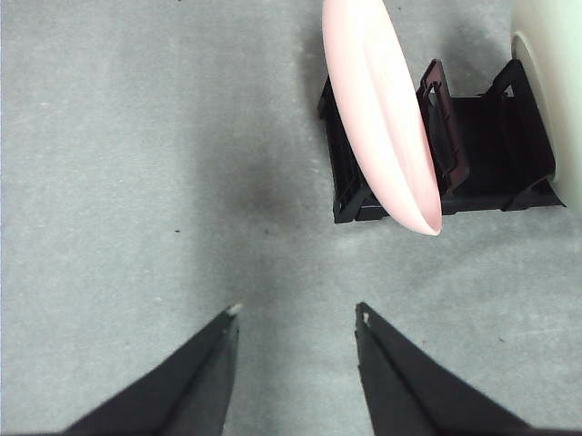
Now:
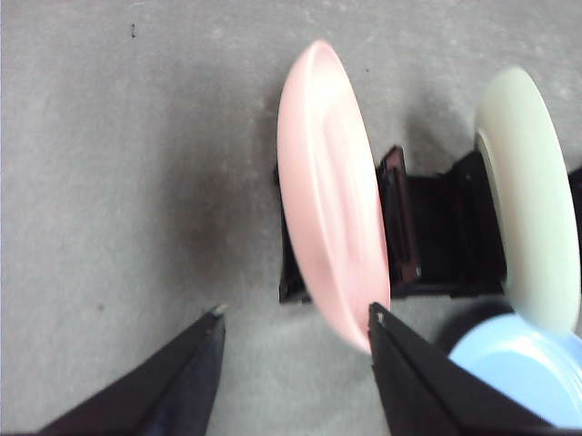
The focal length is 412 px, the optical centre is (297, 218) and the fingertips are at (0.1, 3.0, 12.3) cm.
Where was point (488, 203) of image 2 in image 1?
[533, 110]
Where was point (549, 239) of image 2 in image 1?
out of view
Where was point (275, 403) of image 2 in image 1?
[340, 308]
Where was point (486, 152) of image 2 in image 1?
[525, 52]
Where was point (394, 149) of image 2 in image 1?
[433, 63]
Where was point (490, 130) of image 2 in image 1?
[527, 25]
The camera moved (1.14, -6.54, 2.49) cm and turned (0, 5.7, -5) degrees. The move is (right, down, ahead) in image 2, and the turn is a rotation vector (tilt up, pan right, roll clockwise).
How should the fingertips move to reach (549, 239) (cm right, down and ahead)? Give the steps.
In image 1: out of view, so can't triangulate
Estimated depth ~ 23.8 cm
Right of the camera ~ 14.4 cm
Down from the camera ~ 1.2 cm
Offset = (right, down, depth) - fingertips = (14.4, 1.2, 23.8) - (0.1, 3.0, 12.3) = (14.3, -1.8, 11.5) cm
Between the fingers? no
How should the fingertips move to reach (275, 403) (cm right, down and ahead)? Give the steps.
In image 1: (340, 308)
Lens distortion: small
With the camera's turn undone = (340, 308) rotated by (0, -5.7, 5) degrees = (291, 309)
Shift in y = 309 - 403 = -94 px
Pixels from centre = 309 - 218 = 91 px
Depth = (focal length * move down - pixels from centre * move ahead) / shift = (412 * (-6.54) - 91 * 2.49) / (-94) = (-2694.48 - 226.59) / (-94) = -2921.07 / (-94) = 31.1 cm
Right of the camera = (x - centre x) * depth / focal length = (275 - 297) * 31.1 / 412 = -1.7 cm
Down from the camera = (y - centre y) * depth / focal length = (403 - 218) * 31.1 / 412 = 14.0 cm
Offset = (right, down, depth) - fingertips = (-1.7, 14.0, 31.1) - (0.1, 3.0, 12.3) = (-1.8, 11.0, 18.8) cm
Between the fingers? no
